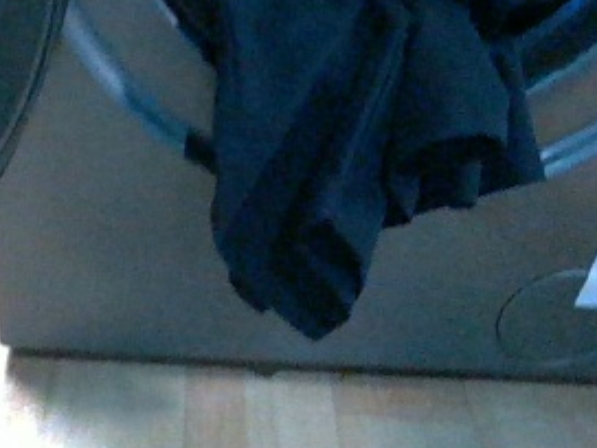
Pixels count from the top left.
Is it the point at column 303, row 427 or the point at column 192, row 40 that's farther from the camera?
The point at column 303, row 427 is the farther one.

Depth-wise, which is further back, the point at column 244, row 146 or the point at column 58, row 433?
The farther one is the point at column 58, row 433.

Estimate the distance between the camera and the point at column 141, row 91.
About 671 mm.

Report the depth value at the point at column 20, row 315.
813 mm, roughly.

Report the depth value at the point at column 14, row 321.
I'd say 818 mm.

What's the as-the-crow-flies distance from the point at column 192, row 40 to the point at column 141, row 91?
I'd say 56 mm.

